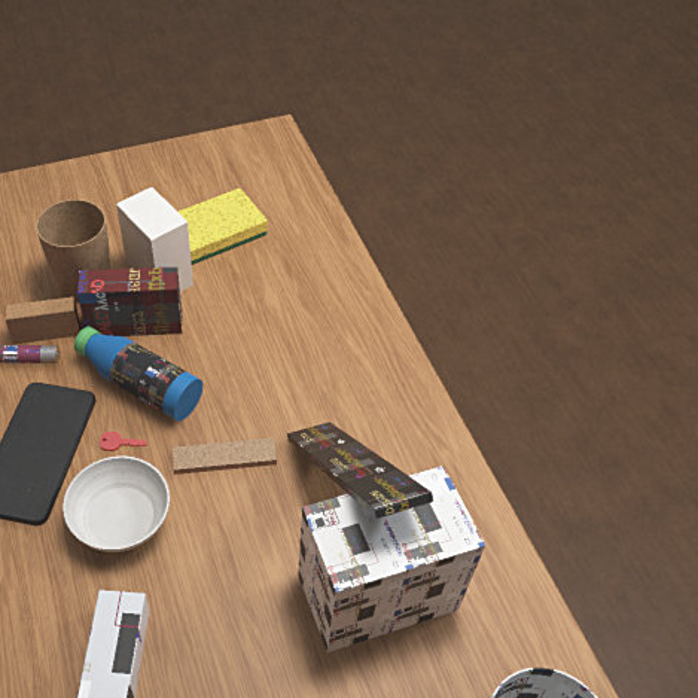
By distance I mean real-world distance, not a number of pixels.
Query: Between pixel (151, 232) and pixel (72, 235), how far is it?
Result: 121 mm
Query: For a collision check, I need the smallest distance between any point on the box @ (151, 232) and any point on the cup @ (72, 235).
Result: 16 mm
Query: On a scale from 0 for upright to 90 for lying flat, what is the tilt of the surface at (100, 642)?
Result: 90 deg
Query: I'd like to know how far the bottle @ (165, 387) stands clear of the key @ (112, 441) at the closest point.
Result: 33 mm
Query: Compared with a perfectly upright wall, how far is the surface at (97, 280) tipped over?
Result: 90 deg
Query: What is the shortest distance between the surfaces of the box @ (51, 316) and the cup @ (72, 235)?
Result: 23 mm
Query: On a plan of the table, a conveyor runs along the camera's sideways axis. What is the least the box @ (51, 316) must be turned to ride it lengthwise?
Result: 14 deg
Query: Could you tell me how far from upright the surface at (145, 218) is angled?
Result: 89 deg
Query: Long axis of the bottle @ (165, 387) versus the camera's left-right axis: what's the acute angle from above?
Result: 31 deg
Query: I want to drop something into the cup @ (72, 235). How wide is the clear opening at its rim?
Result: 70 mm
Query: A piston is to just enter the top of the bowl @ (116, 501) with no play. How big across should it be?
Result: 92 mm
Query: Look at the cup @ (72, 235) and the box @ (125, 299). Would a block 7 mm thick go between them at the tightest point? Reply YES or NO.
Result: YES
